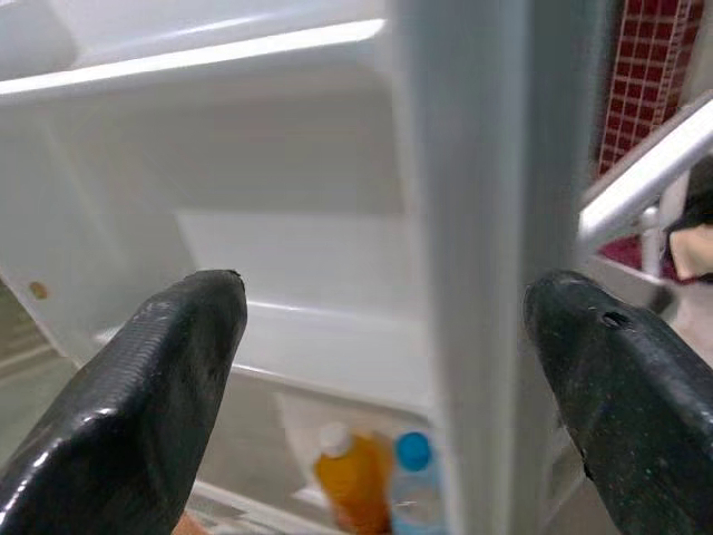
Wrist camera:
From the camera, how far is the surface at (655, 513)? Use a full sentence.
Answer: In this image, the depth of the surface at (655, 513) is roughly 6.4 cm.
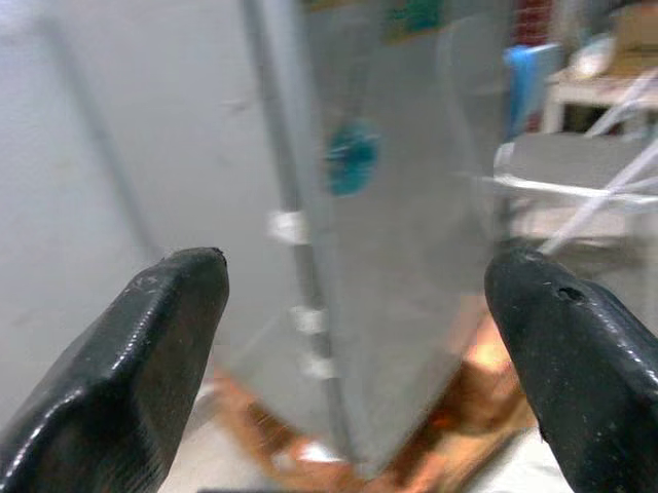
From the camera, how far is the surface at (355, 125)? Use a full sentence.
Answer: In this image, the depth of the surface at (355, 125) is roughly 34.3 cm.
